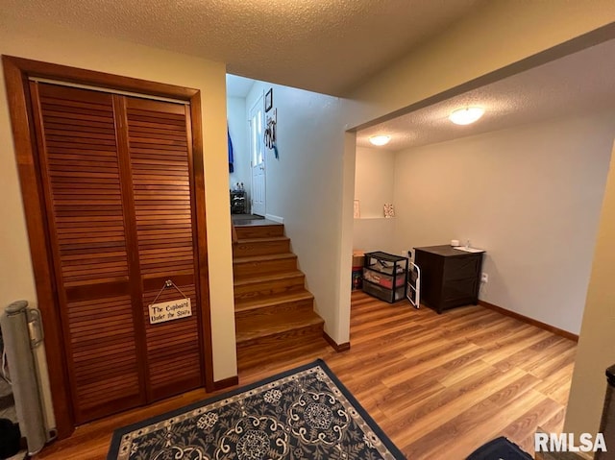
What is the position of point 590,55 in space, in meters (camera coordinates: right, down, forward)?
(1.59, -0.98, 1.41)

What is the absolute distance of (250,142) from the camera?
4977mm

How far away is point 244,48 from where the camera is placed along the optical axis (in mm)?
1470

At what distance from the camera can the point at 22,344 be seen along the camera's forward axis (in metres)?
1.31

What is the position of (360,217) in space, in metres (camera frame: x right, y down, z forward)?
(0.90, -0.21, 4.22)

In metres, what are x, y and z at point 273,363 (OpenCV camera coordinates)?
(-0.30, 1.16, 2.18)

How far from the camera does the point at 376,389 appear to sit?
1885 millimetres

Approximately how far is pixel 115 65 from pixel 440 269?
11.5ft

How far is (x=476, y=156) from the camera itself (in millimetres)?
3277

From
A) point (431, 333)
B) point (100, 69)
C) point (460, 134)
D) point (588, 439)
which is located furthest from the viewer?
point (460, 134)

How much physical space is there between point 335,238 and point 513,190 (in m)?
2.32

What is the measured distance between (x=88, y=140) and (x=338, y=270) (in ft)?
6.42

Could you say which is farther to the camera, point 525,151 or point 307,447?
point 525,151

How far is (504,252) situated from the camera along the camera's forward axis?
307cm

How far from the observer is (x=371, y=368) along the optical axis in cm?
212

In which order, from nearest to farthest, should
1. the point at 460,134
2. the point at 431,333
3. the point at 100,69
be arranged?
the point at 100,69
the point at 431,333
the point at 460,134

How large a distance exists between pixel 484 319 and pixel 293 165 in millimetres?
2969

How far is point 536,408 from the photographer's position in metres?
1.72

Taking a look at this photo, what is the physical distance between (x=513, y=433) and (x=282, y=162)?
3.25m

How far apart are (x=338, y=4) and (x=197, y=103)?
3.21ft

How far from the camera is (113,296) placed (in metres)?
1.55

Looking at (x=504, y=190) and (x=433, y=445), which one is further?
(x=504, y=190)

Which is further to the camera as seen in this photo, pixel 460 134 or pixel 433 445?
pixel 460 134
